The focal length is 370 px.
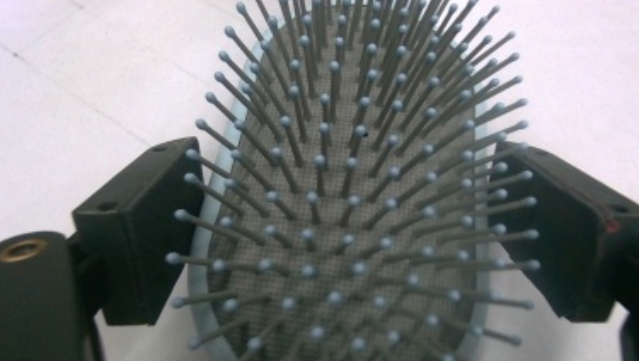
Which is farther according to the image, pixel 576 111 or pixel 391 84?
pixel 576 111

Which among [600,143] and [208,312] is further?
[600,143]

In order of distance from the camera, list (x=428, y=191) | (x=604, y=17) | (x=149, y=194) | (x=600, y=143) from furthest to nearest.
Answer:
(x=604, y=17), (x=600, y=143), (x=428, y=191), (x=149, y=194)

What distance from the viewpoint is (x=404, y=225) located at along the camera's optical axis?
0.242ft

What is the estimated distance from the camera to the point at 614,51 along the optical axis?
131 millimetres

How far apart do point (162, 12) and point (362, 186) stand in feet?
0.372

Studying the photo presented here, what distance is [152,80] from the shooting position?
0.131 meters

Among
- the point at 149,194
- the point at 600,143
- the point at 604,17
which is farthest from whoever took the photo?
the point at 604,17

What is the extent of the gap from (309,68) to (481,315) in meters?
0.071

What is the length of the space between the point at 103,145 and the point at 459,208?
0.109 metres

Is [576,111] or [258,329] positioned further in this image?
[576,111]

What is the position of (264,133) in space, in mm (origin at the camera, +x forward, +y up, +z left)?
(95, 12, 14)

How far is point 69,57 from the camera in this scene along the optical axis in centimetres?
13.7

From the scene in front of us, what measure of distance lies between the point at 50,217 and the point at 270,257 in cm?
7.4

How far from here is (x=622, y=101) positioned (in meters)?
0.122

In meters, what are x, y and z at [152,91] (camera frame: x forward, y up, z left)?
(0.129, 0.031, 0.058)

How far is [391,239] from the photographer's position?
7.8 cm

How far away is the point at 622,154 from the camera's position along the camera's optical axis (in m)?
0.113

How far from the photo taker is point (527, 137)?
117 millimetres

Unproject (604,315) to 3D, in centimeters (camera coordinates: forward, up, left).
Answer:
(6.3, -2.4, -5.0)

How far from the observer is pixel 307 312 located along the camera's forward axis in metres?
0.077

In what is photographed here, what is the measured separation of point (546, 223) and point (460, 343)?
0.101ft

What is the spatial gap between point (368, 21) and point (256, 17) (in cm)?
6.1
